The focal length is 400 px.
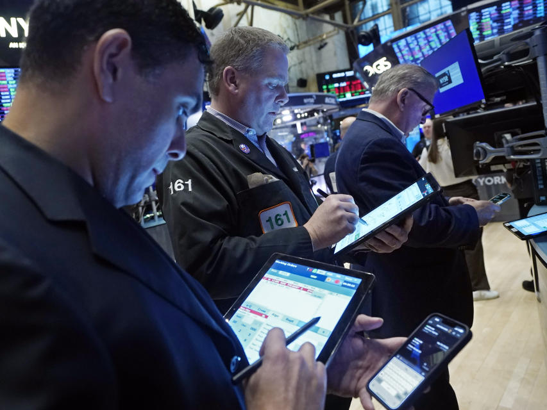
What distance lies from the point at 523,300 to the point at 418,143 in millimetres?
3731

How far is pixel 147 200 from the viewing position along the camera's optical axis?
13.6 feet

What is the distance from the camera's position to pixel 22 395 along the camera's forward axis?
38 centimetres

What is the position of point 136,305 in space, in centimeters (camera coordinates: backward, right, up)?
(-48, -17, -12)

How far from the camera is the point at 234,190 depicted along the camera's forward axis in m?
1.28

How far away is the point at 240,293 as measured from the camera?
49.2 inches

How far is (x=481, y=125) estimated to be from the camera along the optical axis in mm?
2253

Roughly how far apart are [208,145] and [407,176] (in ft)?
3.05

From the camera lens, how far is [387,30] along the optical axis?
14.0 m

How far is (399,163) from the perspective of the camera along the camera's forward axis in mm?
1781

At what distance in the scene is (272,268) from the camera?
1054 mm

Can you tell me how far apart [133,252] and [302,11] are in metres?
13.0

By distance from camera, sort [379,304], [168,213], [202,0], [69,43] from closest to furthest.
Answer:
[69,43] → [168,213] → [379,304] → [202,0]

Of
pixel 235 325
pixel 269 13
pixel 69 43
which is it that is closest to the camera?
pixel 69 43

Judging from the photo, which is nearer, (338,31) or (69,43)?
(69,43)

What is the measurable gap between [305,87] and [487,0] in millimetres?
10192

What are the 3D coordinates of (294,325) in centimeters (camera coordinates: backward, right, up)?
(-87, 4, -27)

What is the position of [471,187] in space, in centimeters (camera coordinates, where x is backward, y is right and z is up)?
(-409, 200, 18)

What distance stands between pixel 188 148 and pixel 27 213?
84 cm

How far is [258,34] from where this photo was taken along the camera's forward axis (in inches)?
55.4

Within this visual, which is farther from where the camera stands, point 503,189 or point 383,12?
point 383,12

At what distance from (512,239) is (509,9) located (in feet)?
9.71

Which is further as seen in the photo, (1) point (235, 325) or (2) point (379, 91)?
(2) point (379, 91)
